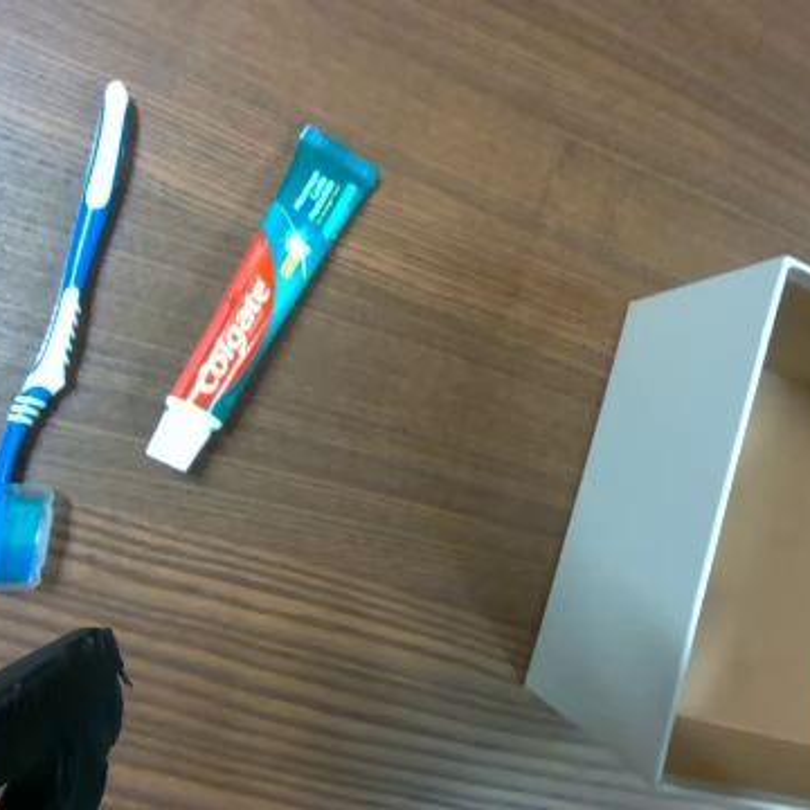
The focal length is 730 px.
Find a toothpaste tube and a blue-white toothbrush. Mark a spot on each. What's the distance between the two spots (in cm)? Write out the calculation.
Toothpaste tube: at (331, 178), depth ≈ 29.4 cm
Blue-white toothbrush: at (12, 518), depth ≈ 24.7 cm
Difference across the image ≈ 16.4 cm
Depth difference = 29.4 - 24.7 = 4.7 cm
Distance = √(difference across the image² + depth difference²) = √(16.4² + 4.7²) = 17.1 cm
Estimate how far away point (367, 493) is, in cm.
30.3
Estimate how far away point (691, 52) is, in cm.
37.1
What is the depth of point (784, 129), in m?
0.39
